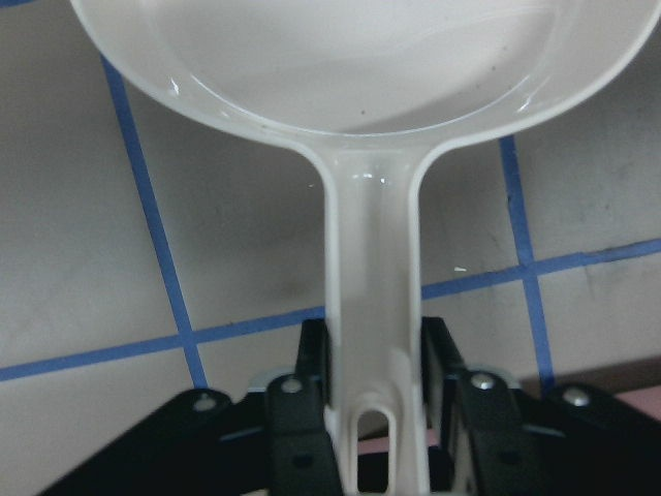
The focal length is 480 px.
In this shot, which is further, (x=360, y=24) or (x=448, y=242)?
(x=448, y=242)

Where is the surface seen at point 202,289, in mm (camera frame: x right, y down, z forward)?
(-92, 30, 332)

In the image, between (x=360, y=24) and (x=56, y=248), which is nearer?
(x=360, y=24)

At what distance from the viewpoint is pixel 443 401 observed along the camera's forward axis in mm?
118

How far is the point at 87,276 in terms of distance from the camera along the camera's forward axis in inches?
13.12

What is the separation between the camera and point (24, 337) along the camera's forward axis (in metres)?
0.34

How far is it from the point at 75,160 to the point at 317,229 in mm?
173

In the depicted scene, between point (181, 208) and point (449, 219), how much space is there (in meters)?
0.18

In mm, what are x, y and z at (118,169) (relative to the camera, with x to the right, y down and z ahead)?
(-149, -53, 327)

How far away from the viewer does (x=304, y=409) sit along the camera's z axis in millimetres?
98

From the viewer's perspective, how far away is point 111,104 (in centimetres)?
32.4

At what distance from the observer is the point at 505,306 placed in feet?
1.06

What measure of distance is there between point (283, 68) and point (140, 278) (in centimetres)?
20.0

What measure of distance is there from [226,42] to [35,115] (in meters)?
0.21

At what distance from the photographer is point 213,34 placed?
19.2 centimetres

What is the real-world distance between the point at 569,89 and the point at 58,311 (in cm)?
33.9

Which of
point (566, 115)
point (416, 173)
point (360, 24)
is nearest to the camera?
point (416, 173)

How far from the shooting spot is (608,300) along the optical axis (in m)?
0.32

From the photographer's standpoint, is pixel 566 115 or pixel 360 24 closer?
pixel 360 24

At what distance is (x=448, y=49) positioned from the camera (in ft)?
0.64

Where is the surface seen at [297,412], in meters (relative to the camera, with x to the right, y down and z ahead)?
(-0.007, 0.034, 0.097)

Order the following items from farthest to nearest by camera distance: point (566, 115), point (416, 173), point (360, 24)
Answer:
point (566, 115) > point (360, 24) > point (416, 173)

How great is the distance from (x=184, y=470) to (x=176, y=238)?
10.08 inches
